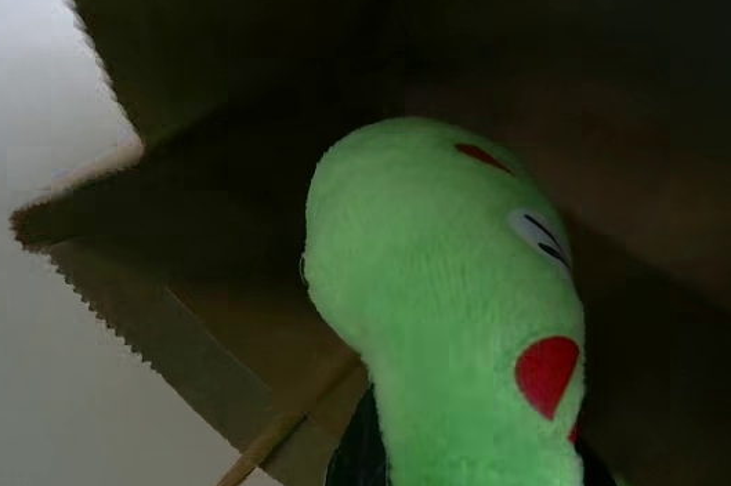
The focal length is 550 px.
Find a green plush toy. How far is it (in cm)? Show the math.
Location: (437, 260)
Edge pixels: (377, 402), (583, 331)
Span in the image = √((583 − 377)² + (402 − 331)²) = 218 px
Actual span ≈ 2.6 cm
Depth = focal length × actual span / span in the image = 550 × 2.6 / 218 = 6.6 cm
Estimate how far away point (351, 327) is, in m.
0.076
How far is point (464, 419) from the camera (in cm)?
5.8
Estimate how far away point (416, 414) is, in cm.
6.0
